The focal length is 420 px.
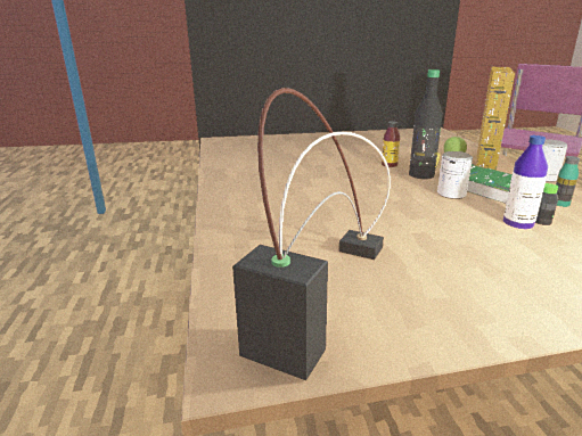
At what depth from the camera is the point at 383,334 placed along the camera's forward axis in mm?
604

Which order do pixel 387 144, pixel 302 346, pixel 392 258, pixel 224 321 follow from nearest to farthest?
pixel 302 346, pixel 224 321, pixel 392 258, pixel 387 144

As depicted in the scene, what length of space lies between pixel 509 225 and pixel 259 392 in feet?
2.27

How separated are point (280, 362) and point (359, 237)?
34.1 centimetres

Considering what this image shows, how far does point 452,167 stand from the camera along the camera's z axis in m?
1.03

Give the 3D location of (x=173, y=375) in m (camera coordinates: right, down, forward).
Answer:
(-0.379, 0.509, 1.398)

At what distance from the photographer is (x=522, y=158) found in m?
0.86

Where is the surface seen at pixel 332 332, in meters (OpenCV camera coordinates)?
(0.060, 0.167, 0.610)

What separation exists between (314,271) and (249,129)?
127.5 cm

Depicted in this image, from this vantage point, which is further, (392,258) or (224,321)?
(392,258)

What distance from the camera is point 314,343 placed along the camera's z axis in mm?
530

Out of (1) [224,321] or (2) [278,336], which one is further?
(1) [224,321]

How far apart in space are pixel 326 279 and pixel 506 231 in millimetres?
565

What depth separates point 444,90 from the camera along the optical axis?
69.07 inches

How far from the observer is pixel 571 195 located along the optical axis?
99.6cm

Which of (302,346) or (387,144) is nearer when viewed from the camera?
(302,346)

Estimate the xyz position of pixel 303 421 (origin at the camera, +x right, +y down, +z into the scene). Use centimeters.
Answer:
(3.7, 58.6, 122.0)

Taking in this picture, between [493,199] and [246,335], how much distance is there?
0.80 meters

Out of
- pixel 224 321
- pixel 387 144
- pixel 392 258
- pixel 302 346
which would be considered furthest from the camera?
pixel 387 144

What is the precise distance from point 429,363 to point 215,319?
314 mm

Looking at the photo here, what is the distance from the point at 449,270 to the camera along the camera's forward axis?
755 millimetres

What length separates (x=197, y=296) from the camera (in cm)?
69.9

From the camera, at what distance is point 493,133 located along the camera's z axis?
3.917 ft
